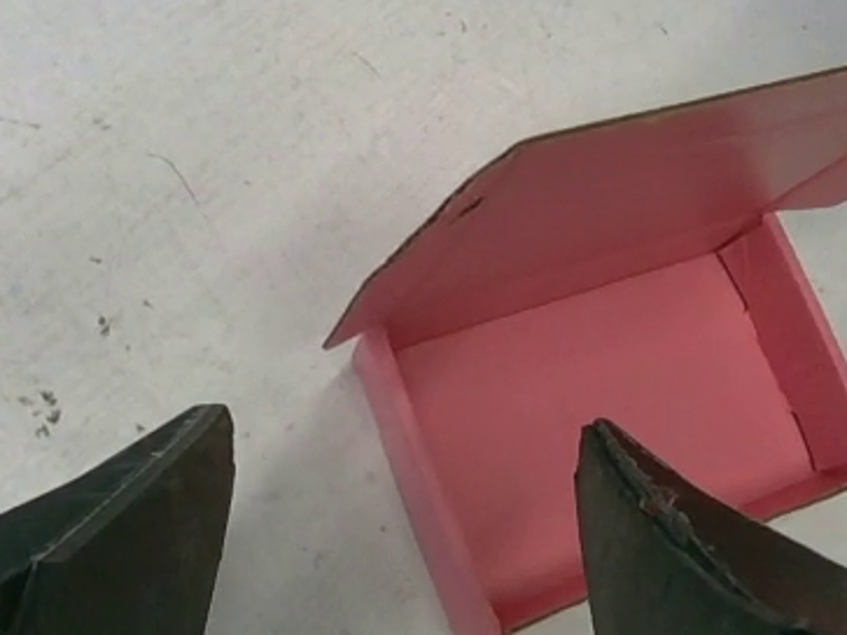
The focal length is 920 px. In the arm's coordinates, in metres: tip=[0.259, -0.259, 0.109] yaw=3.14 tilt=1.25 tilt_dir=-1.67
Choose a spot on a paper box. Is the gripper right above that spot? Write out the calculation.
Paper box: pixel (486, 353)
Spot straight below the gripper: (318, 518)
Gap right in the picture ≈ 0.045 m
Gap up in the picture ≈ 0.048 m
Picture right, in the arm's axes = (cos(yaw), sin(yaw)) = (cos(3.14), sin(3.14)) = (-1.000, 0.002)
Picture up, in the arm's axes = (-sin(yaw), cos(yaw)) = (-0.002, -1.000)
Move = gap right * picture right + gap up * picture up = 0.045 * (-1.000, 0.002) + 0.048 * (-0.002, -1.000) = (-0.045, -0.048) m
Target = tip + move = (0.259, -0.259) + (-0.045, -0.048) = (0.214, -0.307) m
Distance to move = sqrt((-0.045)^2 + (-0.048)^2) = 0.066 m
Lined up (within 0.02 m)? 0.066 >= 0.02, so no
